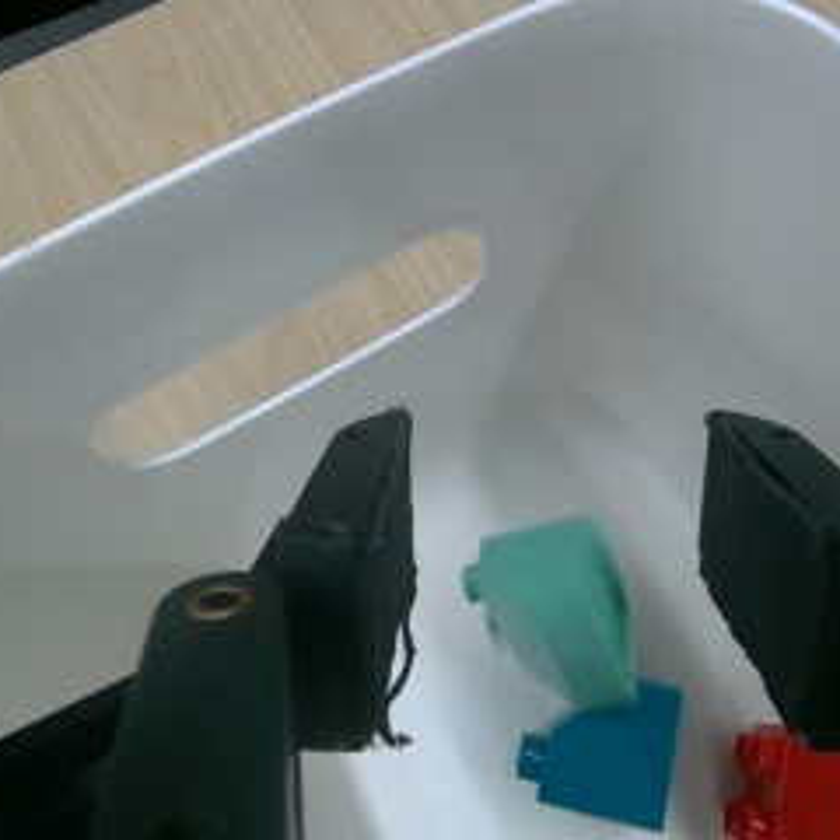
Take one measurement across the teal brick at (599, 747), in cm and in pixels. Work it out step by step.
True size ≈ 3.6 cm
Opposite edges: (525, 735), (673, 759)
Size in pixels = sqrt((673 - 525)^2 + (759 - 735)^2) = 150 px
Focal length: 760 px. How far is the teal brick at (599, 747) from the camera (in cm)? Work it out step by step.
Depth = focal length * true size / size in pixels = 760 * 3.6 / 150 = 18.2 cm
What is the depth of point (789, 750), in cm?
17.1
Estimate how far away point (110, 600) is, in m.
0.17
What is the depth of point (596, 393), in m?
0.23
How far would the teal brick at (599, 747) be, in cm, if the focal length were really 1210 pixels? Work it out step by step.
Depth = focal length * true size / size in pixels = 1210 * 3.6 / 150 = 29.0 cm
